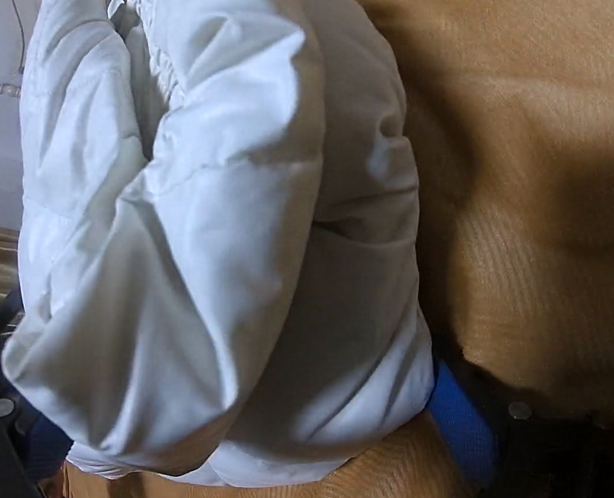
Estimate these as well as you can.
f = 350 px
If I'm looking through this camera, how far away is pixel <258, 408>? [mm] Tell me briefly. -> In camera coordinates, pixel <258, 408> has a depth of 83mm.
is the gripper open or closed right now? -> Open, jaws spread wide
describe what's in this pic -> A bunched-up white puffy item, likely a folded jacket, sits on a brown fabric-like surface, with black and blue gripper parts at the lower left and right edges.
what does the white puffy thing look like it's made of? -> It looks like smooth, slightly shiny synthetic fabric with soft padding inside.
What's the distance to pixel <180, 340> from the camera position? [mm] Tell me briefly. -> Pixel <180, 340> sits 62mm from the camera.
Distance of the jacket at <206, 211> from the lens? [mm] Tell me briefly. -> The range from the camera to the jacket at <206, 211> is 60mm.
